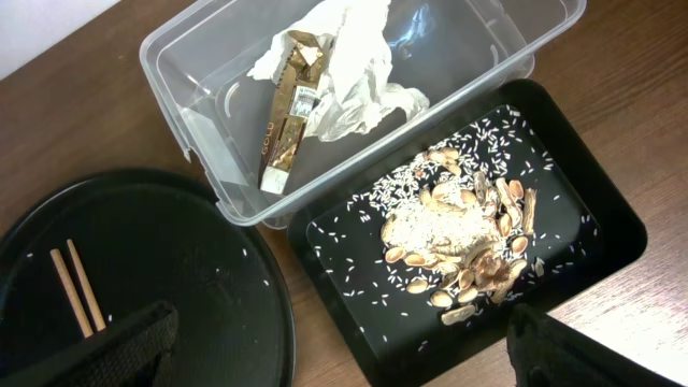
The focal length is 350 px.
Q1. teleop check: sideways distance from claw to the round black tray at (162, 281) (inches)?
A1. left: 7.6 in

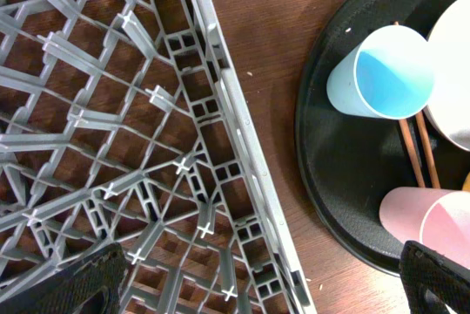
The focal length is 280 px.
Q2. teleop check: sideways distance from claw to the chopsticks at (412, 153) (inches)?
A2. right: 6.9 in

